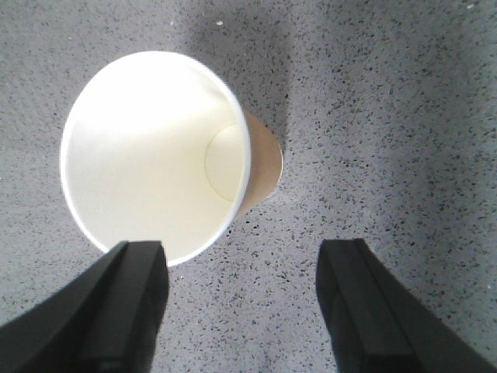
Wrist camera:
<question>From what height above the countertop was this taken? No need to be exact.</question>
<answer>The camera is at 268 millimetres.</answer>
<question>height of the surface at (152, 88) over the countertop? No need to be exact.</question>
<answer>It's 109 millimetres up.</answer>
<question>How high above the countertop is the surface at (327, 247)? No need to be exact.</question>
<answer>It's 162 millimetres up.</answer>
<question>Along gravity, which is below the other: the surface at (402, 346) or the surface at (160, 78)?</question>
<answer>The surface at (160, 78) is lower.</answer>
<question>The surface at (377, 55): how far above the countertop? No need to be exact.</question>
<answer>Its height is 0 millimetres.</answer>
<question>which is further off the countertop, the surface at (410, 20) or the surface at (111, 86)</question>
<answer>It's the surface at (111, 86).</answer>
